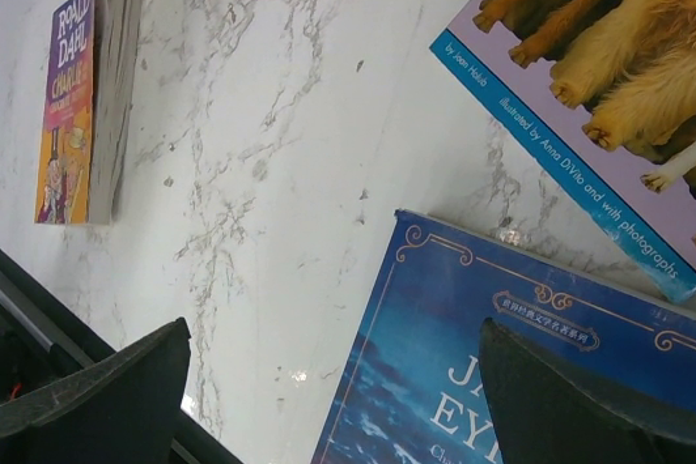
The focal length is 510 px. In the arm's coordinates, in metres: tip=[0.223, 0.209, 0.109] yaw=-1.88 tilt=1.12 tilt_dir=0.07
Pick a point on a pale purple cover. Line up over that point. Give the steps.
Pale purple cover: at (671, 211)
Going straight down, the gripper lands at: (440, 332)
Gap right in the image ≈ 0.081 m
Gap up in the image ≈ 0.040 m
Image right, in the arm's axes = (cos(yaw), sin(yaw)) = (cos(-1.88), sin(-1.88)) = (-0.304, -0.953)
Image up, in the arm's axes = (-sin(yaw), cos(yaw)) = (0.953, -0.304)
Move = gap right × image right + gap up × image up = 0.081 × (-0.304, -0.953) + 0.040 × (0.953, -0.304) = (0.013, -0.089) m
New position = tip + move = (0.223, 0.209) + (0.013, -0.089) = (0.236, 0.120) m
Distance to move = √(0.013² + (-0.089)²) = 0.090 m
Lined up already (within 0.02 m)? 0.090 ≥ 0.02, so no
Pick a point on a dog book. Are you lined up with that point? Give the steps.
Dog book: at (612, 59)
Going straight down, the gripper lands at: (440, 332)
Gap right in the image ≈ 0.066 m
Gap up in the image ≈ 0.101 m
Image right, in the arm's axes = (cos(yaw), sin(yaw)) = (cos(-1.88), sin(-1.88)) = (-0.304, -0.953)
Image up, in the arm's axes = (-sin(yaw), cos(yaw)) = (0.953, -0.304)
Move = gap right × image right + gap up × image up = 0.066 × (-0.304, -0.953) + 0.101 × (0.953, -0.304) = (0.076, -0.094) m
New position = tip + move = (0.223, 0.209) + (0.076, -0.094) = (0.299, 0.115) m
Distance to move = √(0.076² + (-0.094)²) = 0.121 m
Lined up (within 0.02 m)? 0.121 ≥ 0.02, so no
